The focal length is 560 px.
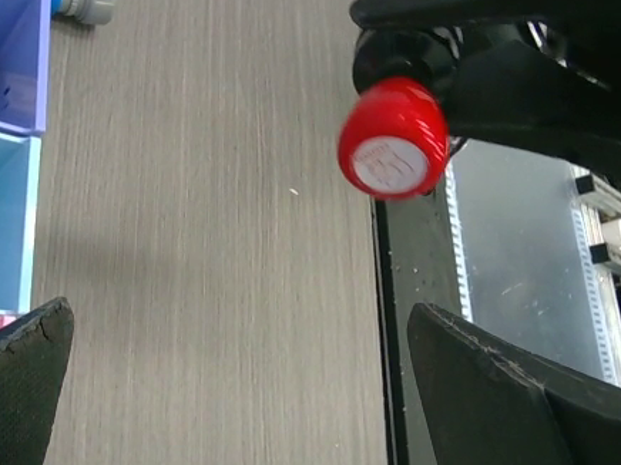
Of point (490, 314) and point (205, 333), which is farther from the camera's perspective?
point (490, 314)

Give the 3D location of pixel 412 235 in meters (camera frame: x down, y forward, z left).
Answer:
(0.003, 0.548, -0.096)

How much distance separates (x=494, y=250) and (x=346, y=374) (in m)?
0.31

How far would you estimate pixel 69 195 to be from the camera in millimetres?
306

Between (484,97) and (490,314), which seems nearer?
(484,97)

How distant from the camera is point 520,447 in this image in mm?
94

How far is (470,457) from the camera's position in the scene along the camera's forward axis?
4.44 inches

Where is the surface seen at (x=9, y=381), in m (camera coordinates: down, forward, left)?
(0.029, 0.103, 0.059)

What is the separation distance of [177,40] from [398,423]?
34.6 centimetres

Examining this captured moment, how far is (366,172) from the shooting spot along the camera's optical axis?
0.18 m

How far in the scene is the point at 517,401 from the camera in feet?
0.31

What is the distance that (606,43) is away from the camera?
8.35 inches

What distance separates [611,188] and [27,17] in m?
0.93

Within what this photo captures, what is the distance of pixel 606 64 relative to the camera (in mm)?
217

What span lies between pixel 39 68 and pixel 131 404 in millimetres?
181

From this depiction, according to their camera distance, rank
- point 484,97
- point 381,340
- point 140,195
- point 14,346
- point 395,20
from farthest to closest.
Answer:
point 381,340, point 140,195, point 484,97, point 395,20, point 14,346

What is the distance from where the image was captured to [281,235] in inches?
16.63

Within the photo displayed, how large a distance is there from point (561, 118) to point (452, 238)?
39.3 centimetres

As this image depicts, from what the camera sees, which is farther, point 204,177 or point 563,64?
point 204,177

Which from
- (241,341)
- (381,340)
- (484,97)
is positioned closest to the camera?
(484,97)

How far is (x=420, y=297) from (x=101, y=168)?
0.32 meters

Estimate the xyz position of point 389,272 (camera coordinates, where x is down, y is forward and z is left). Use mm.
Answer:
(36, 508, -70)

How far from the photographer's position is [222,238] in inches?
14.95
